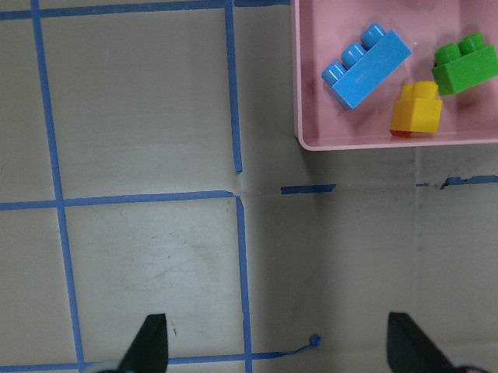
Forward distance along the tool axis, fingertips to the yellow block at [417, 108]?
26 cm
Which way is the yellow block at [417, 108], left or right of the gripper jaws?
right
